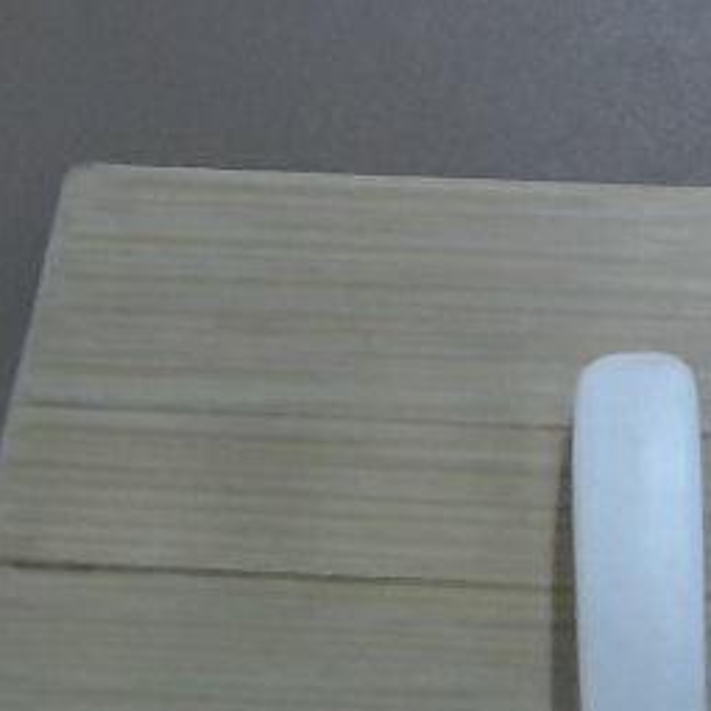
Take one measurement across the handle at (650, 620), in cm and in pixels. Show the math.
Real span ≈ 1.5 cm
Edges: (578, 622), (704, 619)
Span in pixels = √((704 - 578)² + (622 - 619)²) = 126 px
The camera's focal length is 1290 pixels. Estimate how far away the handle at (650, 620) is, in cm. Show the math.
Distance from the camera = focal length × real span / span in pixels = 1290 × 1.5 / 126 = 15.4 cm
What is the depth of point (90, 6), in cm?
24.0
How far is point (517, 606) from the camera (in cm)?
17.3
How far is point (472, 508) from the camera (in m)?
0.179
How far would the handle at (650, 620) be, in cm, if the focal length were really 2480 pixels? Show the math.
Distance from the camera = focal length × real span / span in pixels = 2480 × 1.5 / 126 = 29.5 cm
